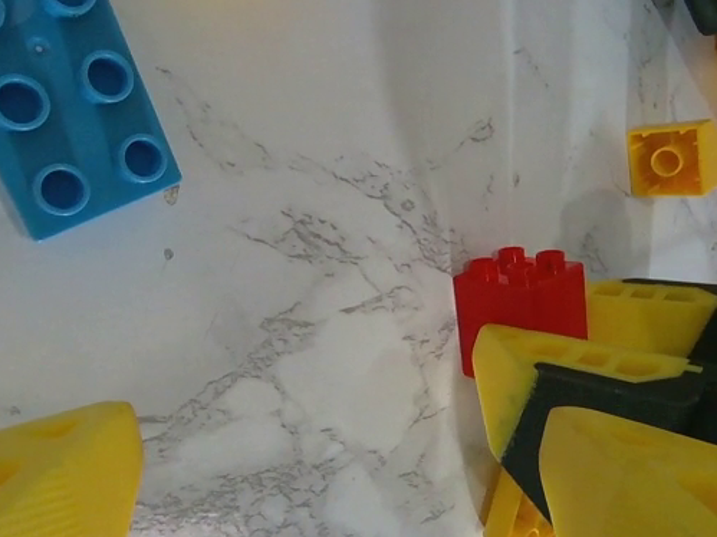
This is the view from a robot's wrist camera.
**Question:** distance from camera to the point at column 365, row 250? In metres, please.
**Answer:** about 0.174 m

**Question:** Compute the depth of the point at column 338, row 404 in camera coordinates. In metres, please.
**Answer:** about 0.174 m

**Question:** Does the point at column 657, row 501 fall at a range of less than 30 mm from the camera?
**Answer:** no

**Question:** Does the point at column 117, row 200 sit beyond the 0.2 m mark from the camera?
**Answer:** no

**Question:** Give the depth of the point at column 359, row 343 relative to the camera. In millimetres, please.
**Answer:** about 177 mm

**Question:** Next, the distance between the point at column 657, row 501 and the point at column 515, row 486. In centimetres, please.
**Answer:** about 15.9 cm

